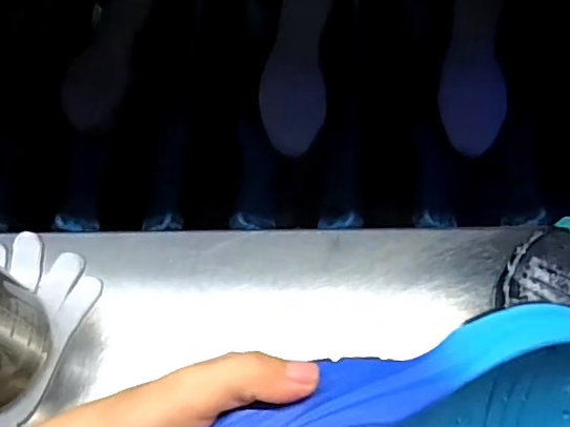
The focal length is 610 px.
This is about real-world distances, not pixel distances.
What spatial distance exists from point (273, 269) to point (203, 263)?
2.66 inches

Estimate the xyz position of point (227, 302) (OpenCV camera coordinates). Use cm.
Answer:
(-5.3, 8.3, 56.2)

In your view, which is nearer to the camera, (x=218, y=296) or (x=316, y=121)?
(x=218, y=296)

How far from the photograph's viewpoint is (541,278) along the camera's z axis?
532 mm

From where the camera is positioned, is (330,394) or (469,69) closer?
(330,394)

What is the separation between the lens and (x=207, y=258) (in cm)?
57.7

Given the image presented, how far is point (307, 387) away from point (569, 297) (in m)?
0.379

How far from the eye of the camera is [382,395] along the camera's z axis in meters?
0.238

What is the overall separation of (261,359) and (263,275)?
34.1cm

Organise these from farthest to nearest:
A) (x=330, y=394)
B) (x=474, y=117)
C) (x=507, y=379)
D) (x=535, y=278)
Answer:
1. (x=474, y=117)
2. (x=535, y=278)
3. (x=507, y=379)
4. (x=330, y=394)

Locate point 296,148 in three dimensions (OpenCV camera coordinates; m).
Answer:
(0.012, -0.071, 0.684)

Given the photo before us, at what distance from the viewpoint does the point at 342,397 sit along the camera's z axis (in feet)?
0.774

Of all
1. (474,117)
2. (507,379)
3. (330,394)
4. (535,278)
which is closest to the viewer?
(330,394)

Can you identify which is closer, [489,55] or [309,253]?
[309,253]

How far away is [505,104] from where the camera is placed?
674 millimetres

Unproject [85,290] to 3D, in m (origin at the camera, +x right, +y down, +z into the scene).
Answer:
(-0.188, 0.073, 0.572)

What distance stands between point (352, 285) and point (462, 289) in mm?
98

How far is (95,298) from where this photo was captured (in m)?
0.570

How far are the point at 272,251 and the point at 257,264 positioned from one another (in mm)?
19

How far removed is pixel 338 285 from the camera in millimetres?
560

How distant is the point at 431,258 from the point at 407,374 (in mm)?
328

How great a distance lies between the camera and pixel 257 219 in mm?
649

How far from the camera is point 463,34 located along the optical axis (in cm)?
68.3
